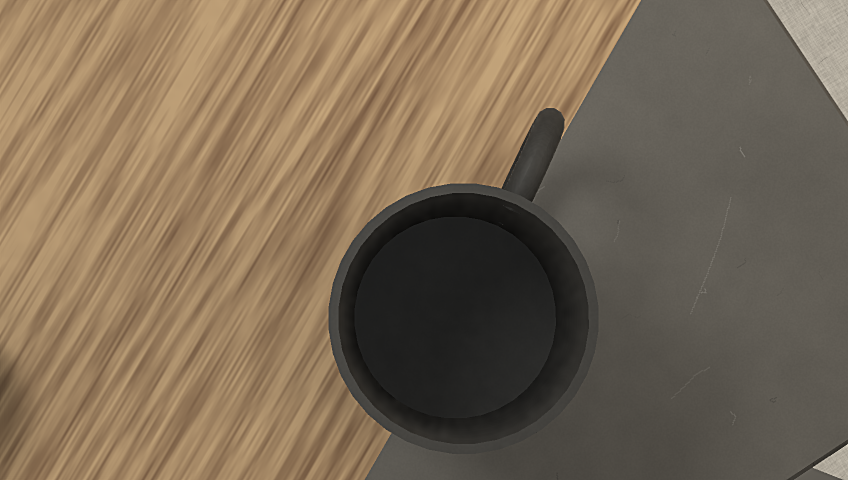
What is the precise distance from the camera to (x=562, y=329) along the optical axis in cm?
49.7

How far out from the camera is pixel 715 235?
1.739ft

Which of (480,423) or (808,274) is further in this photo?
(808,274)

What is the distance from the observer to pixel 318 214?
0.53m

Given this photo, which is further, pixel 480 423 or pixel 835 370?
pixel 835 370

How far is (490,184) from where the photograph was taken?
531mm

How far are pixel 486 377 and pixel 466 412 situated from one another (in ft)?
0.05

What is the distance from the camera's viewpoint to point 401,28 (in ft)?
1.75

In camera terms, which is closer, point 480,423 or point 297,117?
point 480,423

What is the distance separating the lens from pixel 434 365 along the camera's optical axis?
20.58 inches

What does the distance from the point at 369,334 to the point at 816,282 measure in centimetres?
17.2

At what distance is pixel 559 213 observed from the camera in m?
0.53

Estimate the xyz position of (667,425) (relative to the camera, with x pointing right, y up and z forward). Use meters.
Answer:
(0.093, -0.071, 0.526)

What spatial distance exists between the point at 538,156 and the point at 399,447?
0.474ft

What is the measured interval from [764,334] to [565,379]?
0.12 m

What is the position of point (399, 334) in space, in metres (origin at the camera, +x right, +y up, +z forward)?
(-0.009, -0.036, 0.523)

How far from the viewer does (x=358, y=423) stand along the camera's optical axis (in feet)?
1.72

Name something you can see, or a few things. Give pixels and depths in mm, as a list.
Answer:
- mug (467, 310): 524 mm
